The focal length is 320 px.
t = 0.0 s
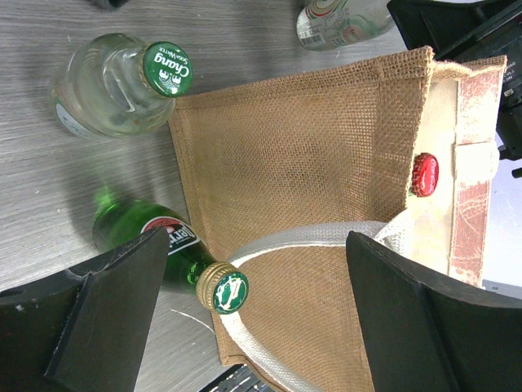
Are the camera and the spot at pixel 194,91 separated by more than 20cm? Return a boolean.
True
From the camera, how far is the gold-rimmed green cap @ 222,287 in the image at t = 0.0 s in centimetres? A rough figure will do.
The camera is 17cm from the gold-rimmed green cap @ 222,287 in the image at t = 0.0 s.
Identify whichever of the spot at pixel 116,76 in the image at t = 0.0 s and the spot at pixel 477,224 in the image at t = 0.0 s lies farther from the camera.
The spot at pixel 477,224 in the image at t = 0.0 s is further away.
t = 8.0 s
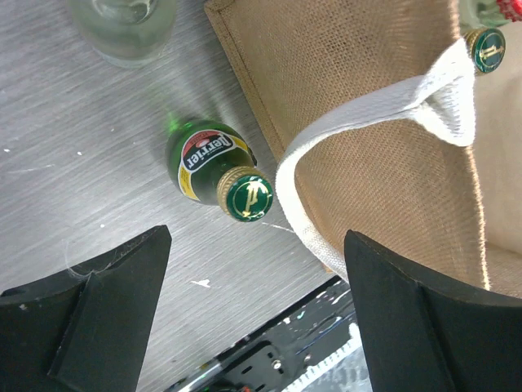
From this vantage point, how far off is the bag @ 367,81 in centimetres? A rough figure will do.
Somewhere near 18cm.
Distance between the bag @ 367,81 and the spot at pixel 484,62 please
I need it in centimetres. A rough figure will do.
Best guess: 7cm.
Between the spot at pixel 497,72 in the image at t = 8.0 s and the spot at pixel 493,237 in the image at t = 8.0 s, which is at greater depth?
That's the spot at pixel 493,237 in the image at t = 8.0 s.
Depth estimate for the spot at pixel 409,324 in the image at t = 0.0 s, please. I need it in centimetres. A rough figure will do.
9cm.
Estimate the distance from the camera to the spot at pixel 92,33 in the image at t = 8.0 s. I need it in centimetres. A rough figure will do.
The camera is 19cm from the spot at pixel 92,33 in the image at t = 8.0 s.
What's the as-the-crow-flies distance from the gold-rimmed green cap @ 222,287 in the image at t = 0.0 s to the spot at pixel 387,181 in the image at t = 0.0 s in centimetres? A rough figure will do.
Estimated: 11cm.
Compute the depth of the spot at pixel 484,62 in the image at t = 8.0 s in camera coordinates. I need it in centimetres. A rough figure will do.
Roughly 19cm from the viewpoint.
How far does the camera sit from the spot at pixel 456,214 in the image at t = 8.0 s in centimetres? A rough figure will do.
Roughly 16cm.
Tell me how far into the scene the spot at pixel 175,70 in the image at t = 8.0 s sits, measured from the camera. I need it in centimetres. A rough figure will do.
Roughly 30cm from the viewpoint.
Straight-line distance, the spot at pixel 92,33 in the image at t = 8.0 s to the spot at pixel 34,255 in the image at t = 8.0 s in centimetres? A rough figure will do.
My estimate is 22cm.
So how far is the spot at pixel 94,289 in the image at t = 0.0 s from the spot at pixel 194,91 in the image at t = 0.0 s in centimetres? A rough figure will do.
It's about 30cm.
